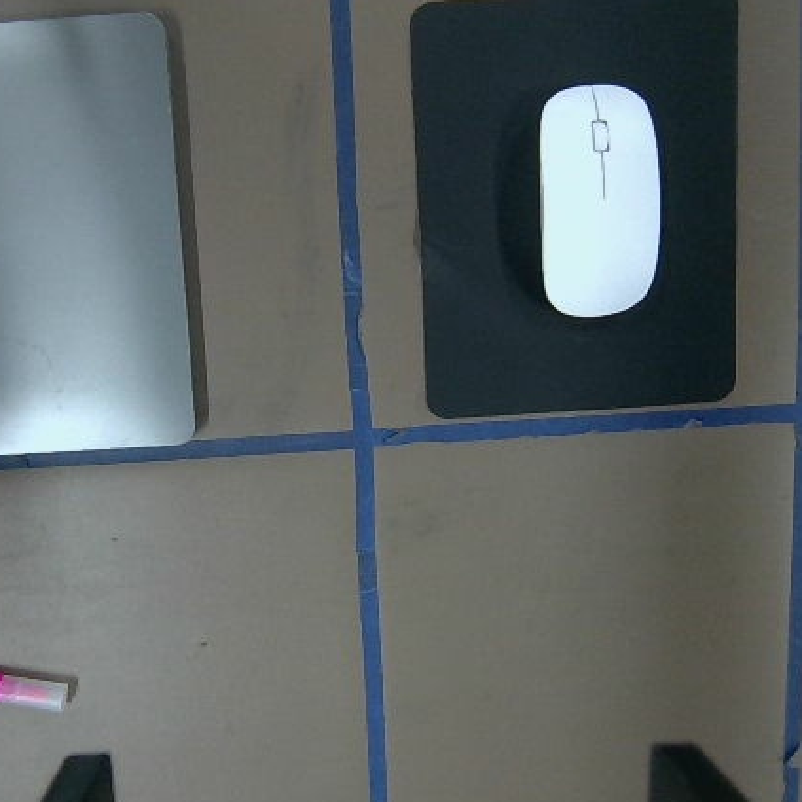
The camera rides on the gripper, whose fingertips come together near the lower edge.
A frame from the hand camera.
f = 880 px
Operator: What left/right and up/down correction puts the white mouse located at <600, 181> dead ahead of the jaws? Give it in cm. Just the number. Count left and down as positive.
Robot: -12.5, -16.1
